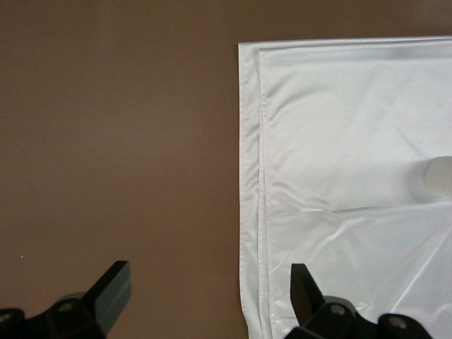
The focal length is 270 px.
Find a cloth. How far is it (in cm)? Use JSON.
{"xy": [346, 119], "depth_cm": 58.8}
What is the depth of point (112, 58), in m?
0.594
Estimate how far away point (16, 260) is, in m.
0.638
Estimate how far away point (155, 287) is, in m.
0.634
